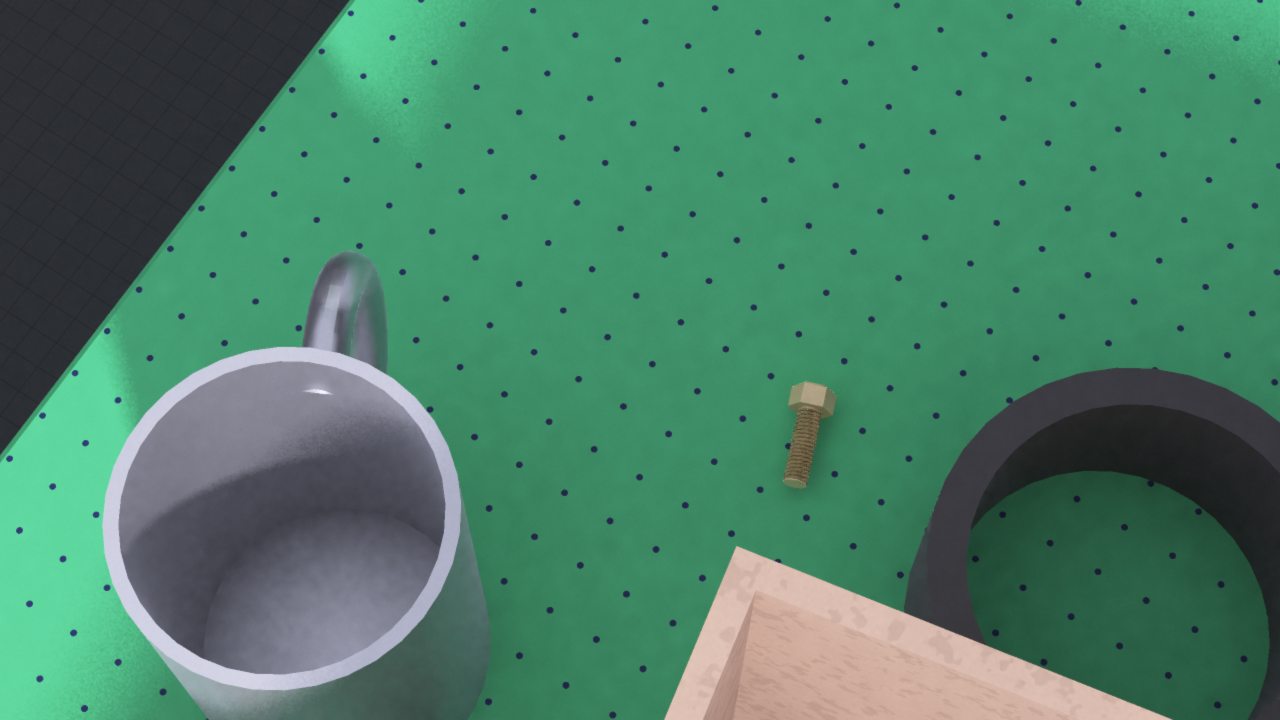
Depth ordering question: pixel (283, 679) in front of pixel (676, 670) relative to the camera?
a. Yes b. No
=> a.
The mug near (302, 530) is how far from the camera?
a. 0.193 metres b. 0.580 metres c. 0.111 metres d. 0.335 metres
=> b.
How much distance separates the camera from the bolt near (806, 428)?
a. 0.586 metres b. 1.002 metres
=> a.
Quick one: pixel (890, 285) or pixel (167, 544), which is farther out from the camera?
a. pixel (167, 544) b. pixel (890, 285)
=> b.
